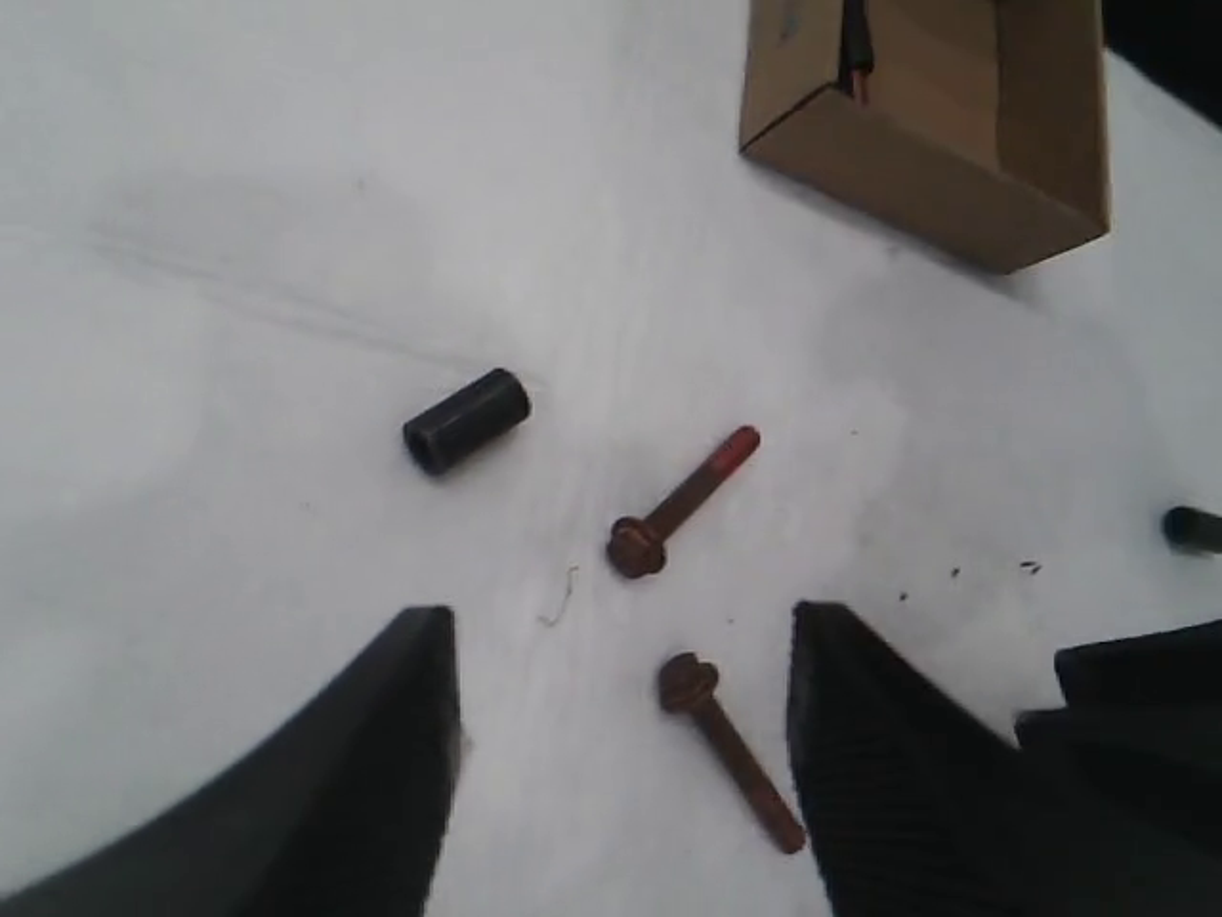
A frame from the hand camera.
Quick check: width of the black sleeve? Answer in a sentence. It measures about 0.017 metres.
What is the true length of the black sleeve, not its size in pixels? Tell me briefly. Best guess, 0.038 metres.
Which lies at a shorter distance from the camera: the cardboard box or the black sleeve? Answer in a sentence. The black sleeve is nearer the lens.
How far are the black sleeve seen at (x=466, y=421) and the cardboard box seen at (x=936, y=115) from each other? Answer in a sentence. The distance is about 0.279 metres.
